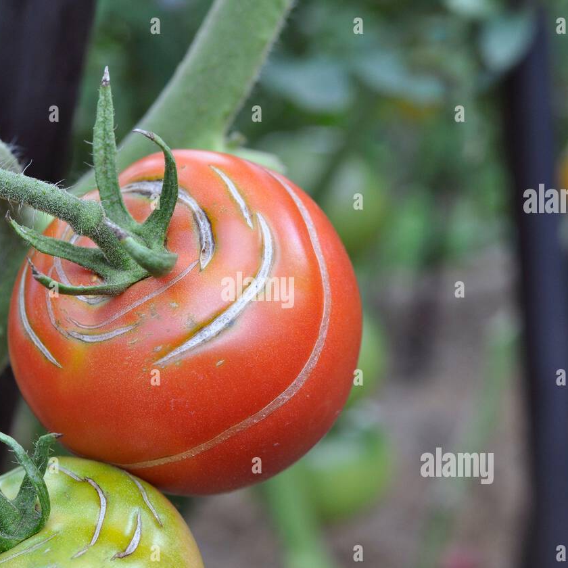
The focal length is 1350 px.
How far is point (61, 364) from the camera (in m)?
0.294
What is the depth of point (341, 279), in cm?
30.5
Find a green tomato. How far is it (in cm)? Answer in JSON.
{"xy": [69, 538], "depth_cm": 28.0}
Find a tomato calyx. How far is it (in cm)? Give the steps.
Pixel: (113, 220)
Edge pixels: (98, 293), (107, 67)
Span in pixels = √((107 − 98)² + (293 − 67)²) = 226 px
True span ≈ 4.7 cm
Depth = focal length × true span / span in pixels = 1350 × 4.7 / 226 = 28.1 cm
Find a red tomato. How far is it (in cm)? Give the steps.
Pixel: (198, 335)
Edge pixels: (50, 430), (340, 243)
Span in pixels = √((340 − 50)² + (430 − 243)²) = 345 px
True span ≈ 7.5 cm
Depth = focal length × true span / span in pixels = 1350 × 7.5 / 345 = 29.3 cm
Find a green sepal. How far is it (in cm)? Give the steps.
Pixel: (108, 158)
Edge pixels: (105, 69), (117, 223)
Span in pixels = √((117 − 105)² + (223 − 69)²) = 154 px
True span ≈ 3.1 cm
Depth = focal length × true span / span in pixels = 1350 × 3.1 / 154 = 27.2 cm
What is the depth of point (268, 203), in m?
0.301
